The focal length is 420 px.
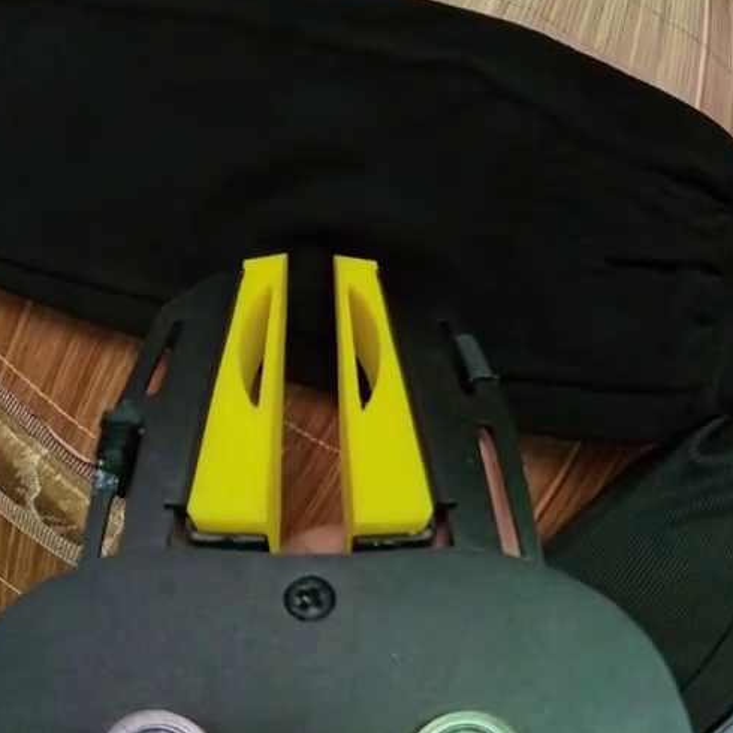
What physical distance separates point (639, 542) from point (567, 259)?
148 mm

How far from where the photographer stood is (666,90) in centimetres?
17.7

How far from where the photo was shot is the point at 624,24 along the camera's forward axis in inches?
6.67

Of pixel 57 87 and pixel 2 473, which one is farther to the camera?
pixel 2 473

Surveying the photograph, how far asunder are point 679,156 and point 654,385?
12.1 cm

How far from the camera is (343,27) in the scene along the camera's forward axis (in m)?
0.160

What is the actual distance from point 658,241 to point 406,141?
14.1 centimetres

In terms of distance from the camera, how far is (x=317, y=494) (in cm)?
20.0

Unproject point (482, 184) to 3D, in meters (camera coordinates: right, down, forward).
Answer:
(0.055, -0.080, 0.175)

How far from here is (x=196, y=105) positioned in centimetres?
16.3

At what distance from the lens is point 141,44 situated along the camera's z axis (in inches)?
6.10

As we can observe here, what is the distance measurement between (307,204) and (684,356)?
0.687ft

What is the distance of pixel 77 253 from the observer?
171mm

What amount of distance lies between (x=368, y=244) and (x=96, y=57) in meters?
0.188

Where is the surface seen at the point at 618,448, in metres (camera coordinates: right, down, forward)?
(0.139, 0.050, 0.212)

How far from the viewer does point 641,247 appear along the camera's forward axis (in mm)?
183

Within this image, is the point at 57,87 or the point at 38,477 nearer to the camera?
the point at 57,87

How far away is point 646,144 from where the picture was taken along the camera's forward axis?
0.173 m

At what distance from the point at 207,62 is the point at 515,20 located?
0.558 ft

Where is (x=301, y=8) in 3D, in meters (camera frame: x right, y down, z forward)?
(-0.028, -0.179, 0.157)
